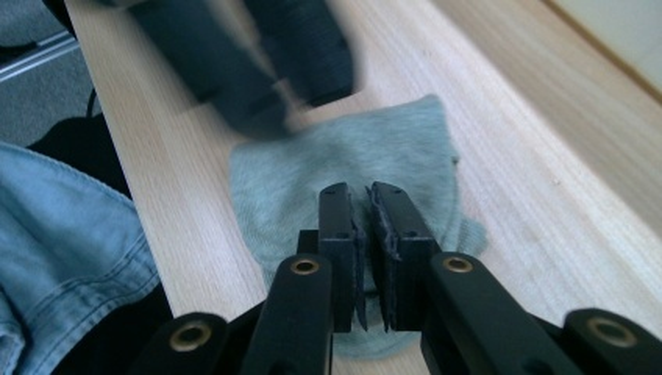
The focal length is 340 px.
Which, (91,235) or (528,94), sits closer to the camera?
(528,94)

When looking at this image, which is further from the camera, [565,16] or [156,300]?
[156,300]

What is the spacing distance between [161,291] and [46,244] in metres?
0.071

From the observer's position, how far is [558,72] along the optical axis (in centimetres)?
15.4

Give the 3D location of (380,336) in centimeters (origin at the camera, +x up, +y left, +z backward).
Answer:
(-5.0, -1.7, -11.3)

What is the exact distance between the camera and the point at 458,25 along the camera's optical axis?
0.168 metres

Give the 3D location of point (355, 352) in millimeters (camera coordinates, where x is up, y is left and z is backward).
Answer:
(-55, -9, -114)

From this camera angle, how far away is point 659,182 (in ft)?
0.441

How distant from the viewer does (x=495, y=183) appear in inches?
5.53

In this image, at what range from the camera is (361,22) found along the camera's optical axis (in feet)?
0.573

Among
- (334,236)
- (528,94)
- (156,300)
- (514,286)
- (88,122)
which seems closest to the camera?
(334,236)

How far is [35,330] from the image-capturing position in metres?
0.157

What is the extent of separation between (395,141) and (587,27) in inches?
4.77

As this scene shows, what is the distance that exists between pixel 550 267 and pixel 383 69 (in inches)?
4.37

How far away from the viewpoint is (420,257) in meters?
0.067

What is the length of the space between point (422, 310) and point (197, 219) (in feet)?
0.361

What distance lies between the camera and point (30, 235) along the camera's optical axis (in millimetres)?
190

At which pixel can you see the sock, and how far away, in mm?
(344,164), 106 mm
